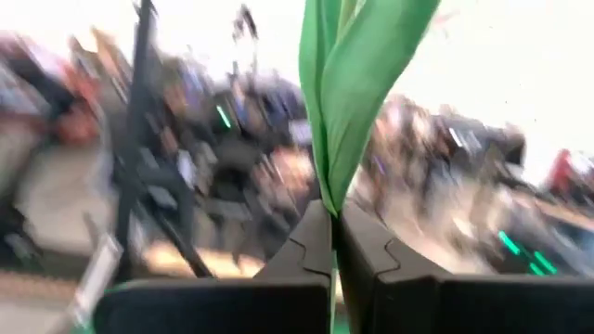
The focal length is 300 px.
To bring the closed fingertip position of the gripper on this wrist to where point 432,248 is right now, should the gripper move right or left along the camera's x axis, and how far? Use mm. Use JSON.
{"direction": "right", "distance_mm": 1545}

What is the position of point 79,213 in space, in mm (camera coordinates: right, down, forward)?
(-1820, 415, 2497)

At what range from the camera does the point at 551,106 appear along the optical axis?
3.479 m

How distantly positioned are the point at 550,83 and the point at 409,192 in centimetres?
212.4

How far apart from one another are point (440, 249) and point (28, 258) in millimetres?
3653

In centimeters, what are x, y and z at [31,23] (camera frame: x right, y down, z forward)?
(-287.4, -152.7, 322.9)

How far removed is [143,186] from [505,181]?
13.290 feet

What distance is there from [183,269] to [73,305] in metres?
0.210

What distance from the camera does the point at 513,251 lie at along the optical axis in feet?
9.613

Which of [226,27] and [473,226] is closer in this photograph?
[226,27]

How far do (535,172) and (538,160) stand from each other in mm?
149

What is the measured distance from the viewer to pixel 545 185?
3.362 meters

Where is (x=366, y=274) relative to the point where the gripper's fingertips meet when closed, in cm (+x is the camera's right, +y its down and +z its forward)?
(0.4, 0.5, -4.6)

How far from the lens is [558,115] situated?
3.457 m

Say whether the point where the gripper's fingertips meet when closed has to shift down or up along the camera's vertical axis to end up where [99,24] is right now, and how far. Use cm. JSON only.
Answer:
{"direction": "up", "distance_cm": 160.3}

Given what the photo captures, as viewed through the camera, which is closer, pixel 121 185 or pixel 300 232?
pixel 300 232

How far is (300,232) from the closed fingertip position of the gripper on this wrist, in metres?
0.033

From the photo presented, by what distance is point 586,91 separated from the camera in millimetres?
3318

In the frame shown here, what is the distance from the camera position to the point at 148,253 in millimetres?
739

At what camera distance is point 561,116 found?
135.44 inches

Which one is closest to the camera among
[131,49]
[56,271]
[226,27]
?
[131,49]

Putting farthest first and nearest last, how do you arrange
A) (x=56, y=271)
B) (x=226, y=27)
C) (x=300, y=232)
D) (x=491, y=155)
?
(x=491, y=155), (x=226, y=27), (x=56, y=271), (x=300, y=232)

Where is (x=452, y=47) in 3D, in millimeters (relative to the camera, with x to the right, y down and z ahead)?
(2069, -1543, 3935)

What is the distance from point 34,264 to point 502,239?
3.707m

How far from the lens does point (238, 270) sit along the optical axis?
74.3 cm

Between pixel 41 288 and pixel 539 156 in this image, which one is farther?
pixel 539 156

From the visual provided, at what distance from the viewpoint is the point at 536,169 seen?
11.474 ft
